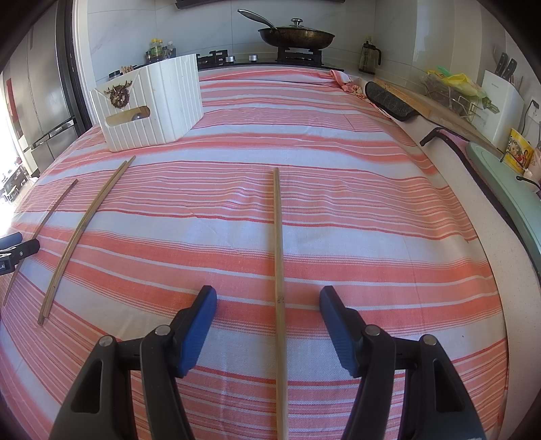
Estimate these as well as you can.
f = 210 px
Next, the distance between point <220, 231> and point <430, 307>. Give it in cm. Around 16.8 cm, point to point.
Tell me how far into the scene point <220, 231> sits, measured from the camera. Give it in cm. It's roughly 15.4 cm from the lens.
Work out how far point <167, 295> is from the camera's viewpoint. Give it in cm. Roughly 12.0 cm from the viewpoint.
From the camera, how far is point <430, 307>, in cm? 10.7 cm from the camera.
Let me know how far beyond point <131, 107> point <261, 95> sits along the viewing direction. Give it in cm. Depth difference is 18.7 cm.
